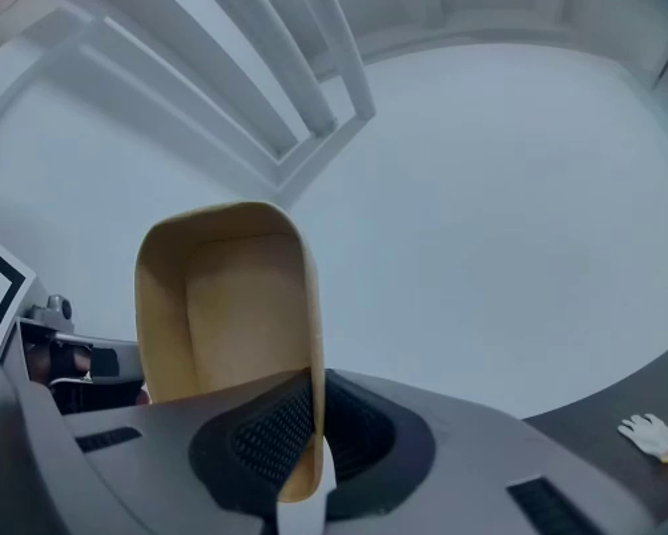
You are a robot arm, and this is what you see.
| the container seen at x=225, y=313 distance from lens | 12.3 centimetres |
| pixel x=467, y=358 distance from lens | 56.3 centimetres |
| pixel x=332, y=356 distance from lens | 71.6 centimetres |
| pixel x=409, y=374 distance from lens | 61.4 centimetres |
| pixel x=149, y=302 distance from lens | 10.4 centimetres |
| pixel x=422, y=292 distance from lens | 66.7 centimetres |
